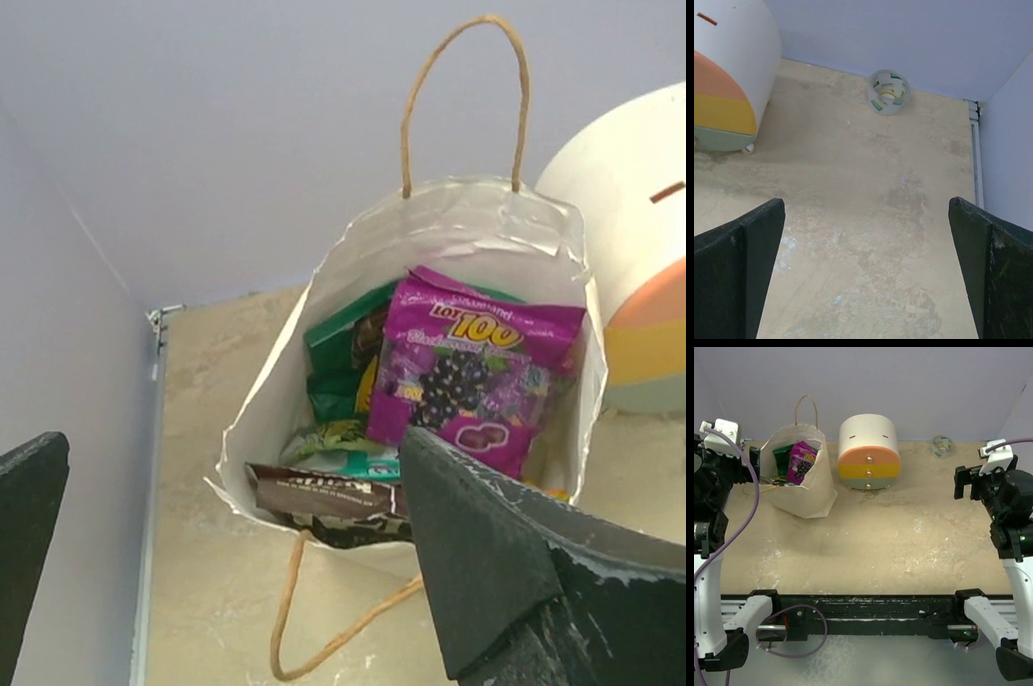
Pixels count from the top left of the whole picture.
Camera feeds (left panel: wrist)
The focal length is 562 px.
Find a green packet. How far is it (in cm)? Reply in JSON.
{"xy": [345, 345], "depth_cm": 49.7}
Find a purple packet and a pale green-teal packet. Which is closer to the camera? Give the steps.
Purple packet: pixel (474, 372), depth ≈ 43.9 cm
Pale green-teal packet: pixel (356, 451), depth ≈ 48.5 cm
Depths: 43.9 < 48.5
Closer: purple packet
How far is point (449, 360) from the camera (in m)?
0.438
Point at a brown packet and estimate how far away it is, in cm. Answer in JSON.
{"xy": [331, 494], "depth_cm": 33.7}
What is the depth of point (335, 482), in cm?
35.9
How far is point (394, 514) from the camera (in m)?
0.315
